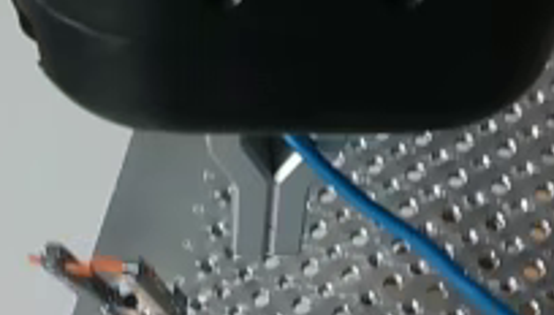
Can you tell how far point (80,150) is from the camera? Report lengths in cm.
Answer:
114.5
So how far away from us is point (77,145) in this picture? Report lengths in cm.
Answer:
114.9
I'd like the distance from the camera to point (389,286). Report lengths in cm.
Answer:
39.5
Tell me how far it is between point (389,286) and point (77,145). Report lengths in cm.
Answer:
82.8
